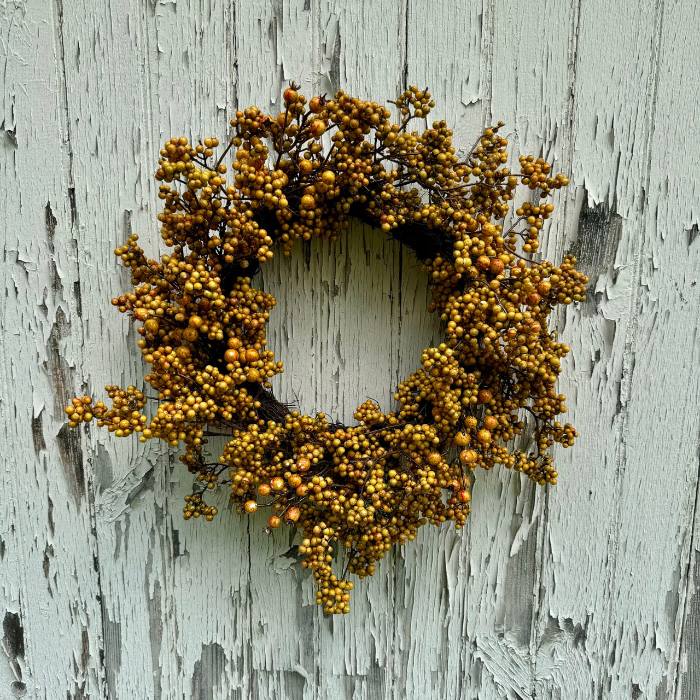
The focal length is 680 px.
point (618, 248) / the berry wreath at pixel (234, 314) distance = 37.6 cm.
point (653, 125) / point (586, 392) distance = 26.4 cm.
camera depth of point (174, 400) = 56.8 cm.
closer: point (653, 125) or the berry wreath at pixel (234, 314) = The berry wreath at pixel (234, 314).
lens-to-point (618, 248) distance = 66.3 cm.
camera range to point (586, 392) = 67.5 cm.
